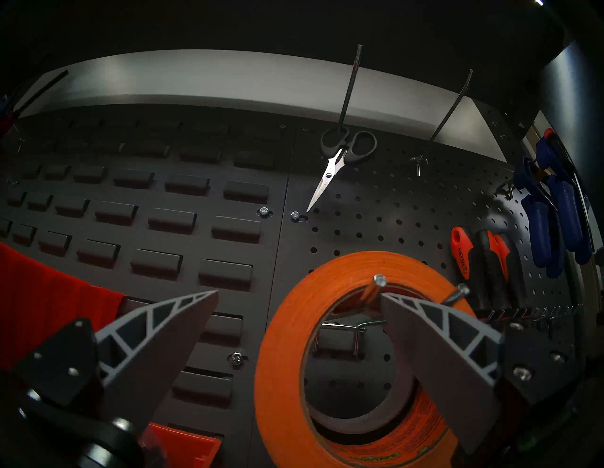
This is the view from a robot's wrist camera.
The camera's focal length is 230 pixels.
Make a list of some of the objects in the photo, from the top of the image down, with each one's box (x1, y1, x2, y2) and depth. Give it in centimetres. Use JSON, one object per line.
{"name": "black-handled scissors", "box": [307, 127, 377, 213], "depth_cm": 24.3}
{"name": "red black screwdriver", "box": [451, 226, 492, 311], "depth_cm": 22.8}
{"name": "red black screwdriver", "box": [476, 230, 511, 310], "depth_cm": 21.5}
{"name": "red black screwdriver", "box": [494, 232, 530, 309], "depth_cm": 23.0}
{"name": "orange tape roll", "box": [255, 251, 457, 468], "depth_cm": 8.6}

